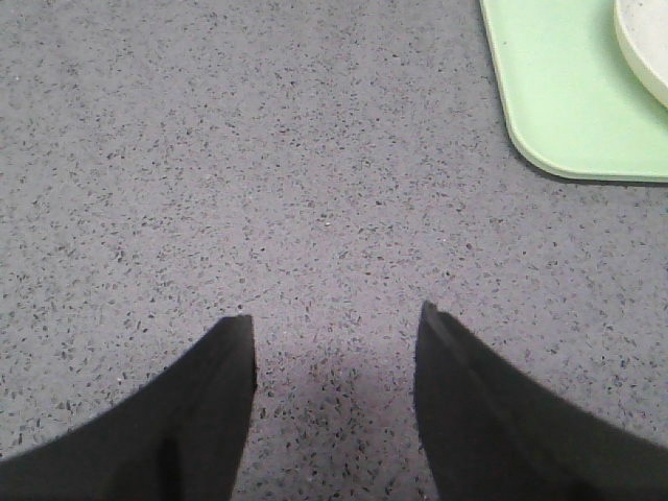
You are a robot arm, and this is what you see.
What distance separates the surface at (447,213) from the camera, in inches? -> 11.0in
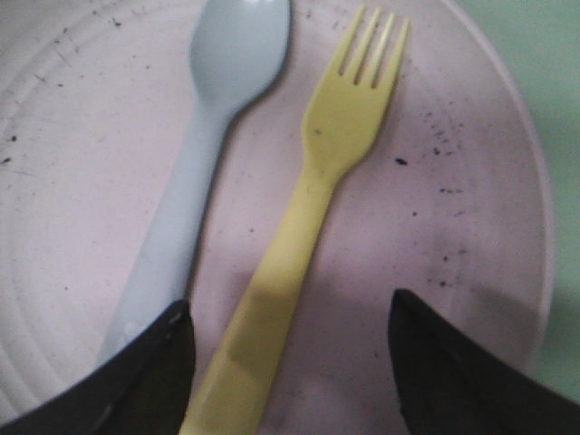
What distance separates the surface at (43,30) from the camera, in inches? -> 6.3in
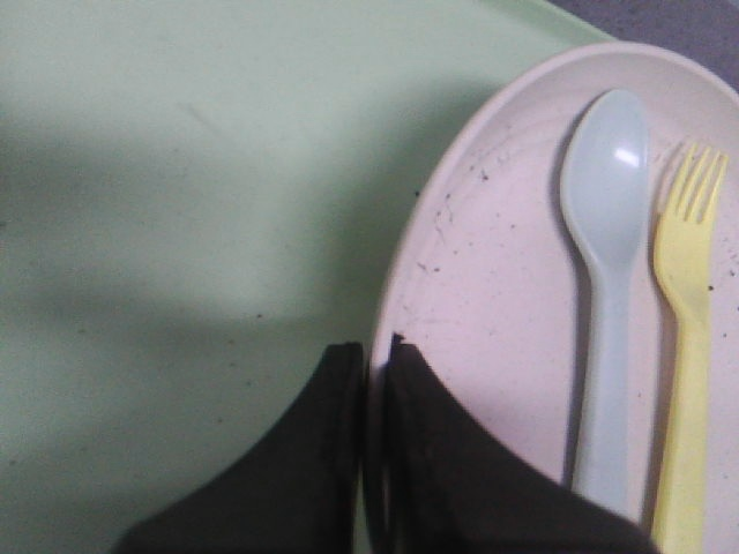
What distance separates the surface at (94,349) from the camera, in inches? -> 4.9in
